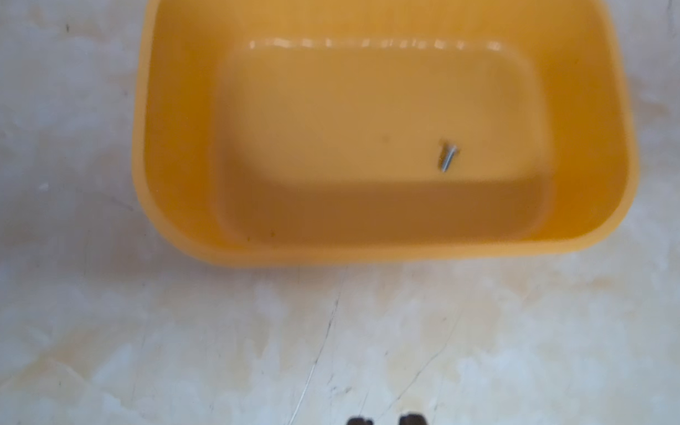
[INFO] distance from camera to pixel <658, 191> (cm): 23.7
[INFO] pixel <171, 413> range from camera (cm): 21.5
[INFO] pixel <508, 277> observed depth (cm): 22.7
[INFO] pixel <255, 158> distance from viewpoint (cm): 24.4
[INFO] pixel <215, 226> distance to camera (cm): 23.0
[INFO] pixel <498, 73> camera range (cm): 25.5
